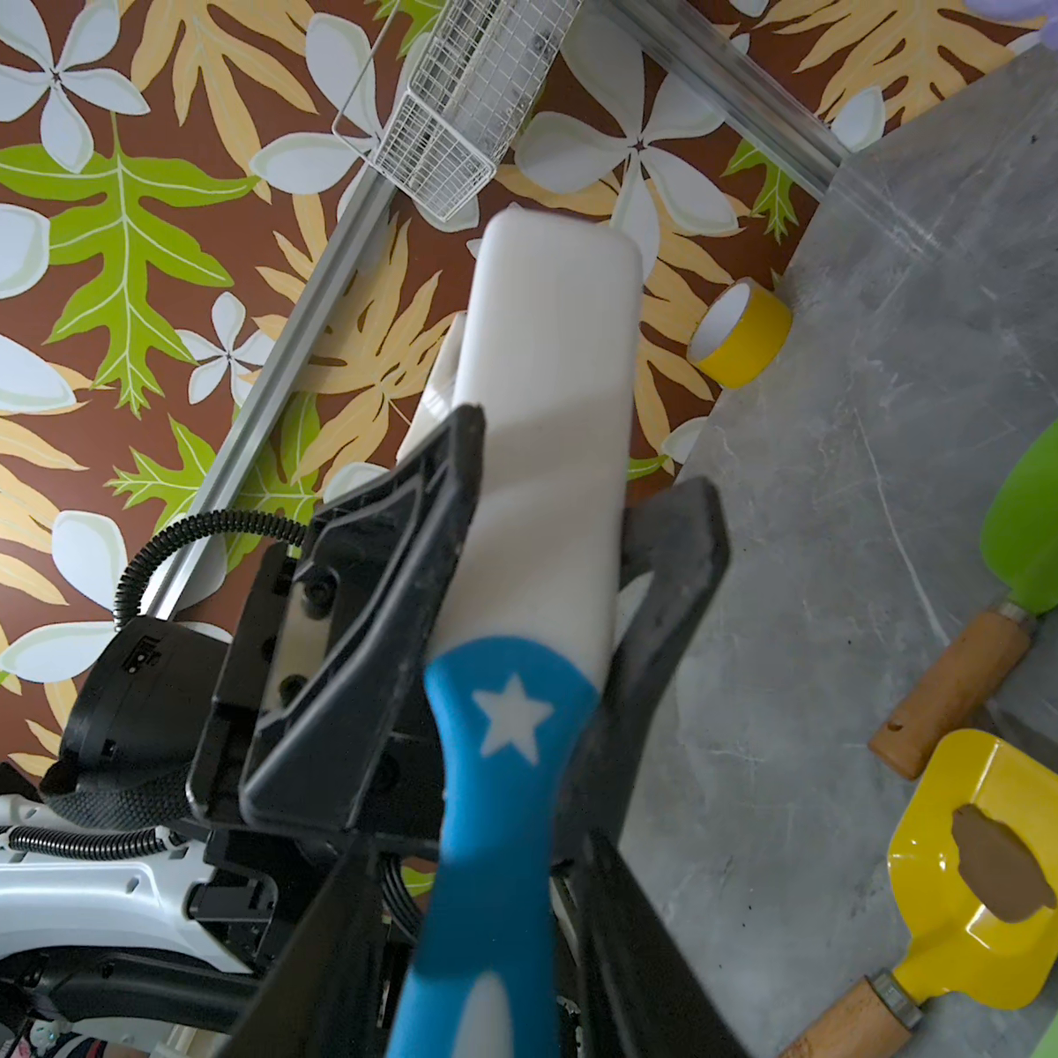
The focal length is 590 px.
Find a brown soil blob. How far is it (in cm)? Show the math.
Position in the image: (1001, 872)
Endpoints: (967, 885), (1025, 845)
Span in pixels = √((1025 − 967)² + (885 − 845)²) = 70 px
Real span ≈ 2.7 cm
Depth = focal length × real span / span in pixels = 590 × 2.7 / 70 = 22.8 cm
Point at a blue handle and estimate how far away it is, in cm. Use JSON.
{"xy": [513, 703], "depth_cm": 8.6}
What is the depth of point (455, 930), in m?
0.068
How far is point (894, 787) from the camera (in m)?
0.296
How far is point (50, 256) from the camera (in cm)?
54.2
